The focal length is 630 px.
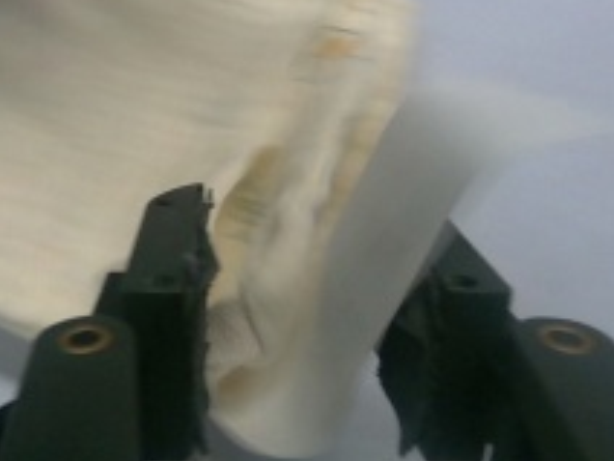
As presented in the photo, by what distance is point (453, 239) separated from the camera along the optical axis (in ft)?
0.298

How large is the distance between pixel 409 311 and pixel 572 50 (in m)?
0.157

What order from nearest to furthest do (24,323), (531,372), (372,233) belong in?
(531,372), (372,233), (24,323)

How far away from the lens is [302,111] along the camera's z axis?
166mm

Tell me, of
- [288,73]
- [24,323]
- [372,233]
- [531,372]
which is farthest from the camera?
[288,73]

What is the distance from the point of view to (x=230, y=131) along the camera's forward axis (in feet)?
0.546

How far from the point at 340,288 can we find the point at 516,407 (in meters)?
0.034

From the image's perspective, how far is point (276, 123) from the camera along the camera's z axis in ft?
0.541

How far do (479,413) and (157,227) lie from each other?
0.161ft

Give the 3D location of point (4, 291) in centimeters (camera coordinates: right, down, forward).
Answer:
(-6.8, 1.4, 13.5)

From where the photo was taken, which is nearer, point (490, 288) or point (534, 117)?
point (490, 288)

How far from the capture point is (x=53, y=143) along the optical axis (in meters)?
0.164

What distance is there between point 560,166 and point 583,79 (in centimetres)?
3.7

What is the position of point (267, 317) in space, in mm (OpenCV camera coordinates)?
(-7, 15, 107)

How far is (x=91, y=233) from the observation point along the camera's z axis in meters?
0.151

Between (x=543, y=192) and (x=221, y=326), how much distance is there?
4.28 inches

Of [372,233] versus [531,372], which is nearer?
[531,372]

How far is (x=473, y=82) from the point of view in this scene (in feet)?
0.659

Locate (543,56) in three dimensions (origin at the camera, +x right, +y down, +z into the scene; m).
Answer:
(0.074, -0.056, 0.208)

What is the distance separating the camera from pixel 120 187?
0.160 metres

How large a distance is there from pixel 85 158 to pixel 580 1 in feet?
0.569

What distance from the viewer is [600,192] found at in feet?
0.589

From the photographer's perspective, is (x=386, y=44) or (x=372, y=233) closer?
(x=372, y=233)
